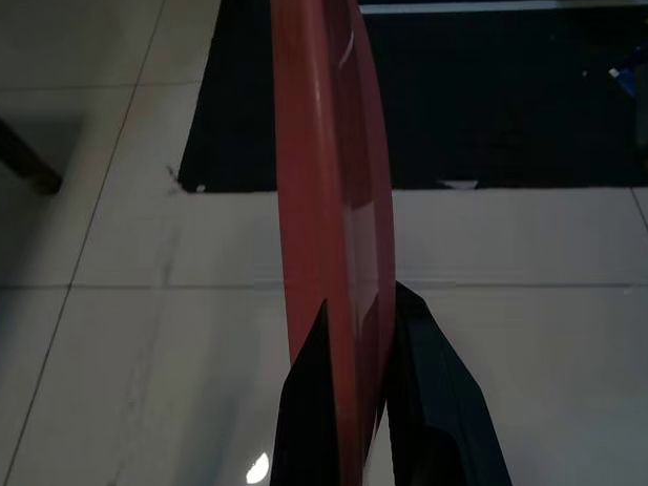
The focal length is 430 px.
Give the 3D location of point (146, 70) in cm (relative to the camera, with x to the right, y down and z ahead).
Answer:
(-45.8, -44.4, 110.6)

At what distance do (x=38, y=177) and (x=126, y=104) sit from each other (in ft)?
0.93

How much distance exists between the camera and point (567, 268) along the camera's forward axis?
797mm

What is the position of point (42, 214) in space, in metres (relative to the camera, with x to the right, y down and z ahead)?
(-0.594, -0.060, 0.902)

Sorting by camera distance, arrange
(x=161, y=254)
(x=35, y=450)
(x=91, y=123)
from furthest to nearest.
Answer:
1. (x=91, y=123)
2. (x=161, y=254)
3. (x=35, y=450)

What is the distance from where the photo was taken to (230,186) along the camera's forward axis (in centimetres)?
91.0

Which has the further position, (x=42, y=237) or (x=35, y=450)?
(x=42, y=237)

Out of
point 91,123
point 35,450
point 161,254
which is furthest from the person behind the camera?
point 91,123

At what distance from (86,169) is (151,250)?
28.1 centimetres

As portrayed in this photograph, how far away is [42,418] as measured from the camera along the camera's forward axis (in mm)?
701

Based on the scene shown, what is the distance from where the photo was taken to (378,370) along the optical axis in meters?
0.07

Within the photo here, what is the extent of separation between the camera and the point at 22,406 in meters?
0.71

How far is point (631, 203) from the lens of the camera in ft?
2.79

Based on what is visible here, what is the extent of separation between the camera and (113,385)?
720 millimetres

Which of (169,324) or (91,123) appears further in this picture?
(91,123)

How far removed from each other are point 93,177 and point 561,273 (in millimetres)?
974

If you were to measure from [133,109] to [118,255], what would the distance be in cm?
39.9

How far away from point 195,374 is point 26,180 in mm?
552

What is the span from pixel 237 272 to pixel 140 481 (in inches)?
14.35

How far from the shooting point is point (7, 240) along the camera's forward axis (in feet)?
2.88

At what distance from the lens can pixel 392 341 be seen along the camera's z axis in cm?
7.9

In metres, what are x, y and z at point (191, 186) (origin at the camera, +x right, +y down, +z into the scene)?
(-0.282, -0.120, 0.915)

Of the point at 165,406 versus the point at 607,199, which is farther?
the point at 607,199
